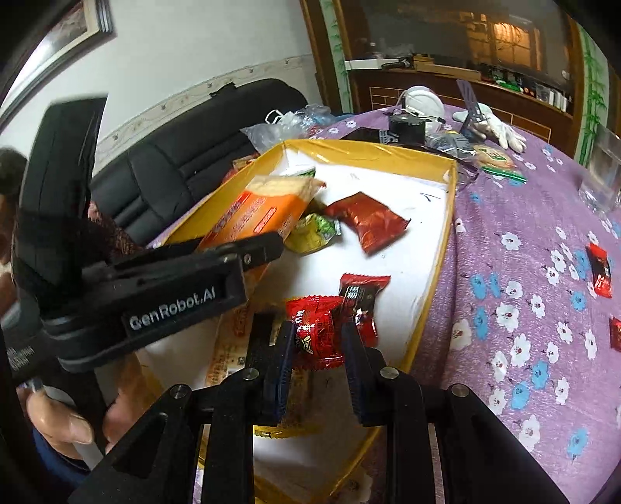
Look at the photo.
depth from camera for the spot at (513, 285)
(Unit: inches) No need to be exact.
6in
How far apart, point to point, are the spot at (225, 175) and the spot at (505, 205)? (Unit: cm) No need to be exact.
105cm
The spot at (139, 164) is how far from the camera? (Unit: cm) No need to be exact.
75cm
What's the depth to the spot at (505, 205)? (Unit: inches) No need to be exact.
8in
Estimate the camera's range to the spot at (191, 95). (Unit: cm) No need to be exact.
91cm
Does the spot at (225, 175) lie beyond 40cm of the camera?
Yes
